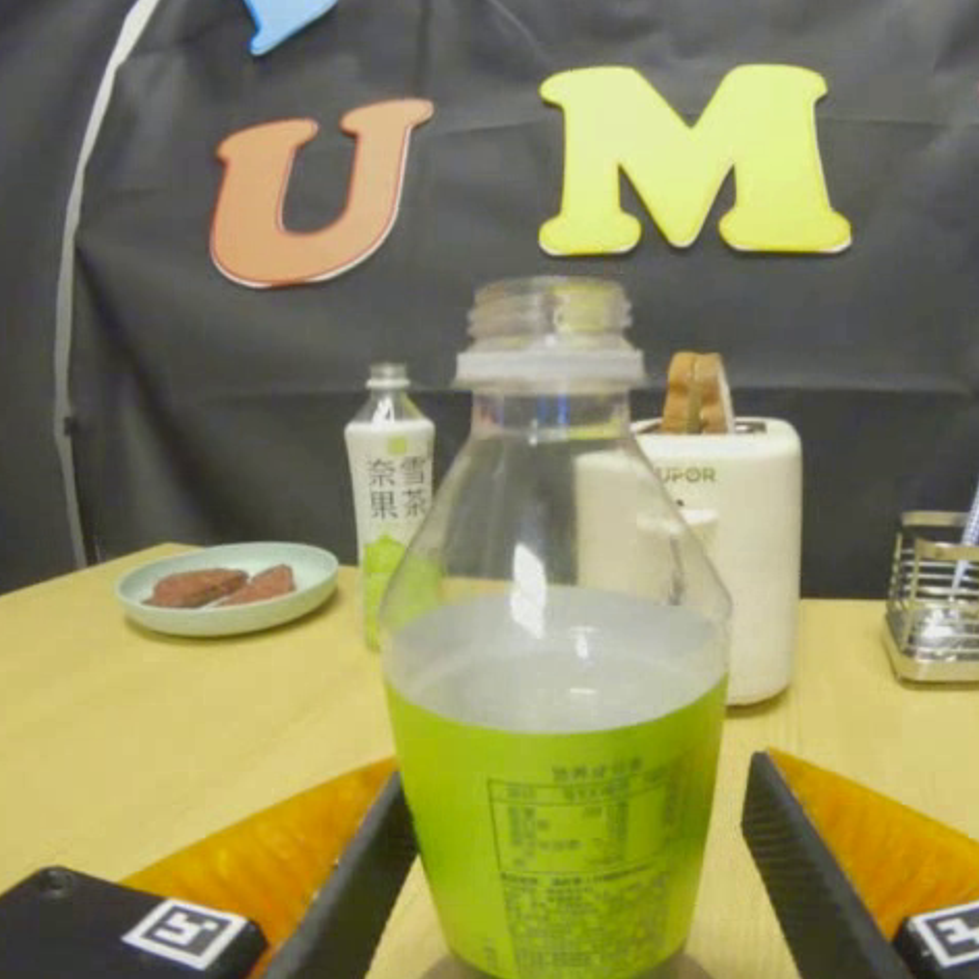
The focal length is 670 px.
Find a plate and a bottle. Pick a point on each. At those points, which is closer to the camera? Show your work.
Plate: pixel (252, 554), depth ≈ 59.3 cm
Bottle: pixel (556, 600), depth ≈ 10.7 cm
Comparison: 10.7 < 59.3
Closer to the camera: bottle
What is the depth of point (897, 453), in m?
0.61
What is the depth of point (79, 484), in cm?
80.8
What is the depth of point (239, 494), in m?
0.75
